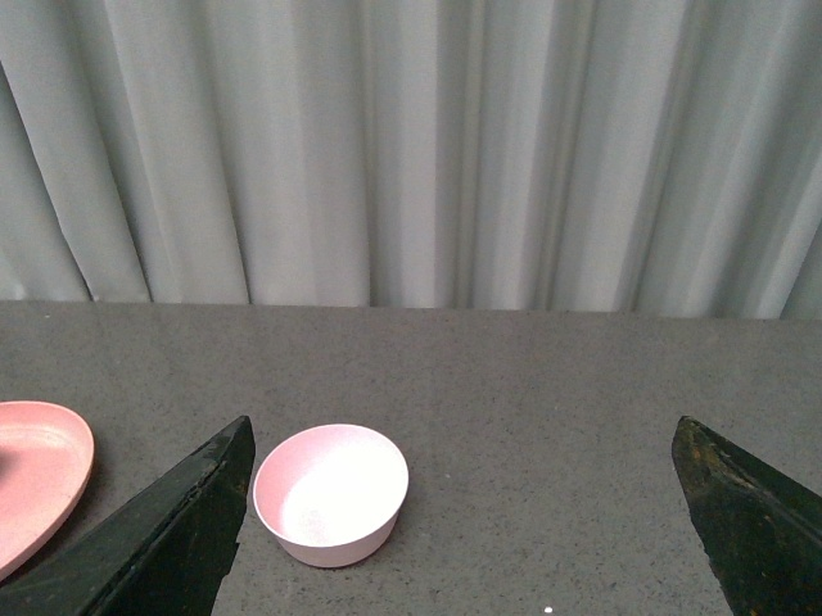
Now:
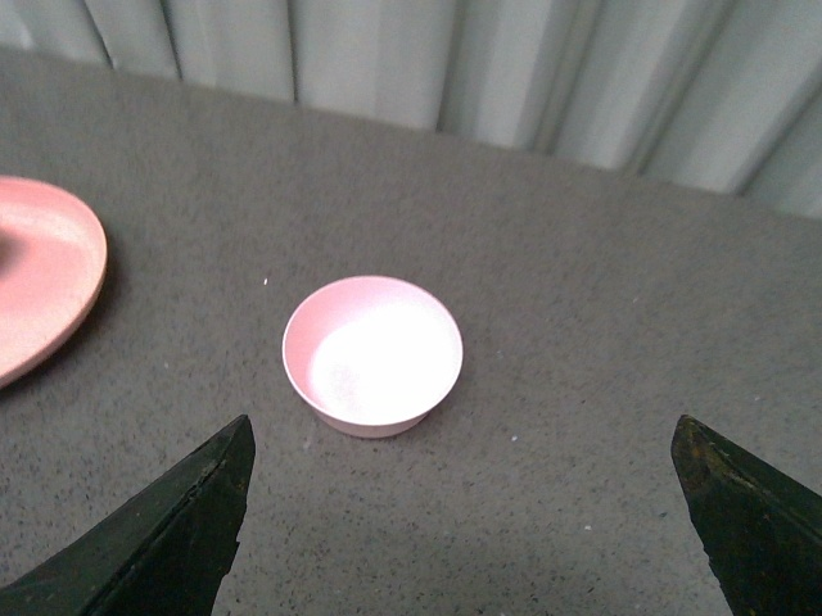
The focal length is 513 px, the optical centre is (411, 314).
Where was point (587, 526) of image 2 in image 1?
[547, 609]
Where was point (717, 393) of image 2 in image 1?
[639, 470]
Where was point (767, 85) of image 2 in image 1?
[611, 228]
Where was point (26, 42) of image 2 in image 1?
[19, 295]
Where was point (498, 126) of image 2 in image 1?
[420, 294]
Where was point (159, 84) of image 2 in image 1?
[134, 307]
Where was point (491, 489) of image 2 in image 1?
[455, 592]
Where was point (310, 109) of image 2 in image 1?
[262, 306]
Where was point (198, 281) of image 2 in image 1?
[175, 461]
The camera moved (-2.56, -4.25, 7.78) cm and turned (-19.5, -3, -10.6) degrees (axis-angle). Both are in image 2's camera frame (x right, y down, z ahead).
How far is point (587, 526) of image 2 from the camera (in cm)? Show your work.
Same point in image 1: (547, 609)
Lens distortion: small
Corrected for the turn = (547, 609) rotated by (19.5, 3, 10.6) degrees = (522, 430)
Disparity in y = 430 - 526 = -96 px
Pixels from centre = 430 - 314 = 116 px
Depth = (focal length * move down - pixels from centre * move ahead) / disparity = (513 * (-4.25) - 116 * 7.78) / (-96) = (-2180.25 - 902.48) / (-96) = -3082.73 / (-96) = 32.1 cm
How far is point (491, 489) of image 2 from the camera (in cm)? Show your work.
Same point in image 1: (455, 592)
Lens distortion: small
Corrected for the turn = (455, 592) rotated by (19.5, 3, 10.6) degrees = (445, 401)
Disparity in y = 401 - 489 = -88 px
Pixels from centre = 401 - 314 = 87 px
Depth = (focal length * move down - pixels from centre * move ahead) / disparity = (513 * (-4.25) - 87 * 7.78) / (-88) = (-2180.25 - 676.86) / (-88) = -2857.11 / (-88) = 32.5 cm
